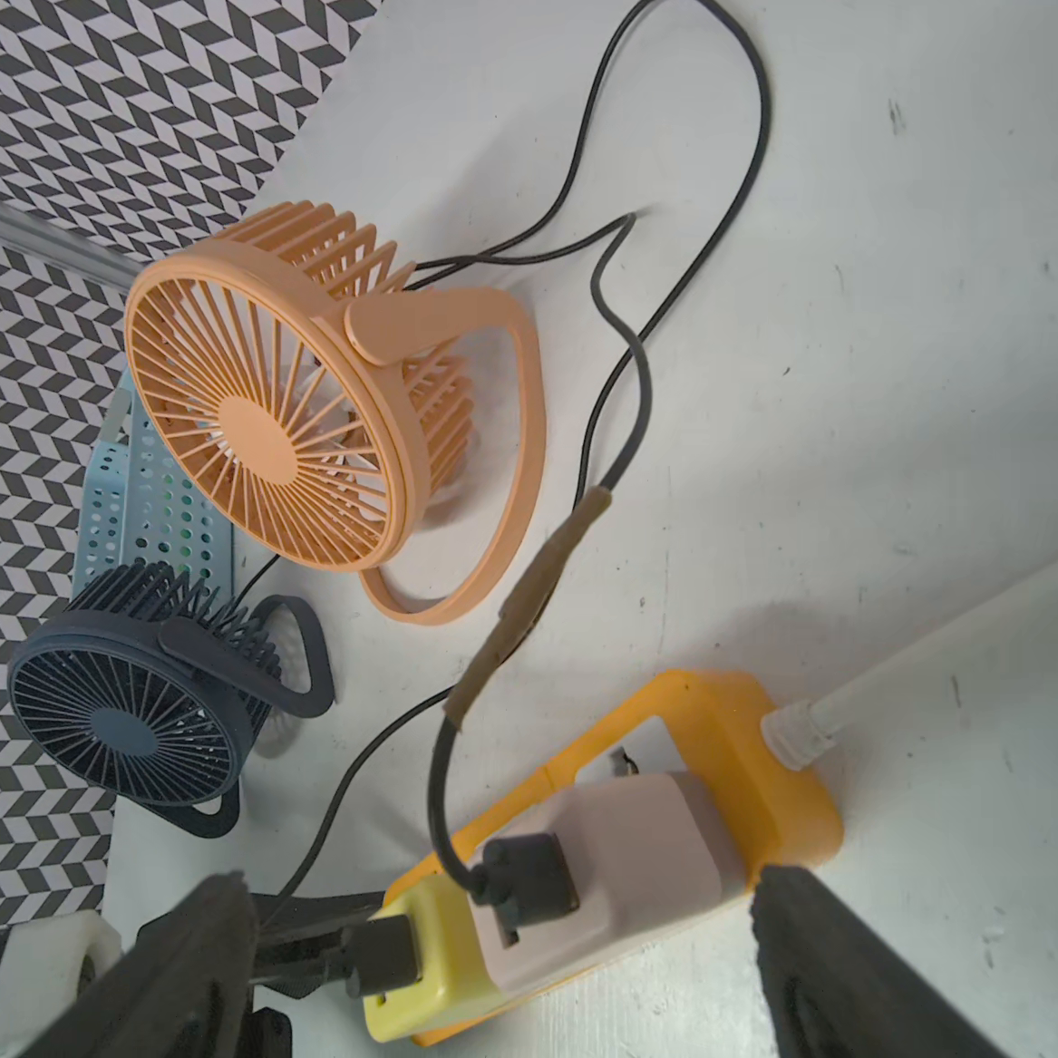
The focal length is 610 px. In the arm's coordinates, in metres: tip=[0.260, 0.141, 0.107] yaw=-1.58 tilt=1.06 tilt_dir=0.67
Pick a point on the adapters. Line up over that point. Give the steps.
Adapters: at (643, 825)
Spot straight below the gripper: (564, 860)
Gap right in the image ≈ 0.006 m
Gap up in the image ≈ 0.005 m
Image right, in the arm's axes = (cos(yaw), sin(yaw)) = (cos(-1.58), sin(-1.58)) = (-0.009, -1.000)
Image up, in the arm's axes = (-sin(yaw), cos(yaw)) = (1.000, -0.009)
Move = gap right × image right + gap up × image up = 0.006 × (-0.009, -1.000) + 0.005 × (1.000, -0.009) = (0.005, -0.006) m
Target = tip + move = (0.260, 0.141) + (0.005, -0.006) = (0.265, 0.135) m
Distance to move = √(0.005² + (-0.006)²) = 0.008 m
Lined up already (within 0.02 m)? 0.008 < 0.02, so yes
